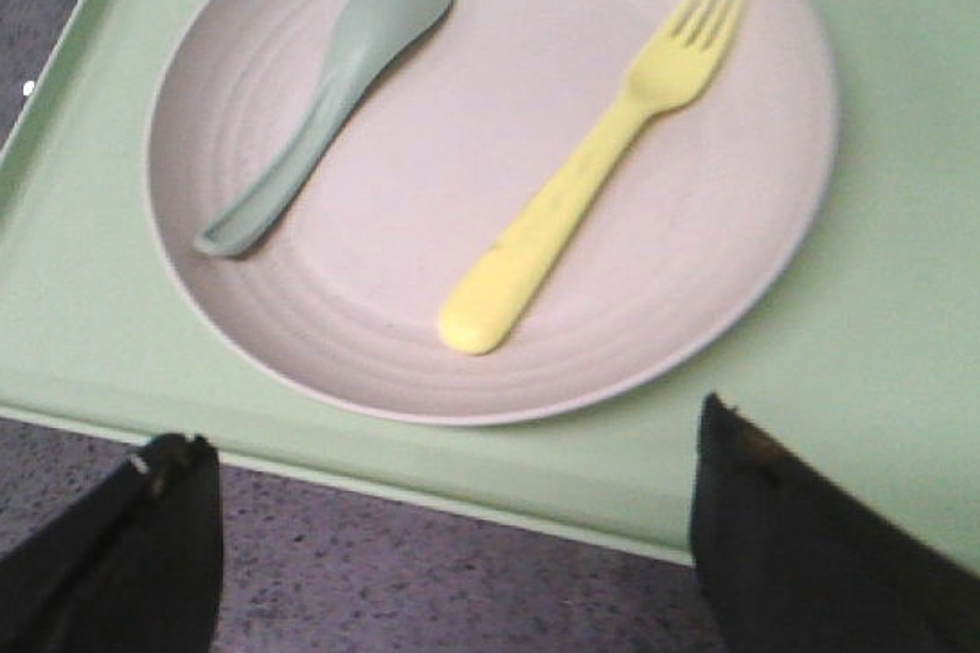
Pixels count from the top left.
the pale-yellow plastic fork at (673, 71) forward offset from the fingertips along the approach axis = 0.21 meters
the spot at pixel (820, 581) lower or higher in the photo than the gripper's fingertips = Lower
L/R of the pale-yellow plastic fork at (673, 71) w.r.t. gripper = Right
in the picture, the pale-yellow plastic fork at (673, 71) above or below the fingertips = Above
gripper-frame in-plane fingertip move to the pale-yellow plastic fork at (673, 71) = Right 0.08 meters, up 0.02 meters
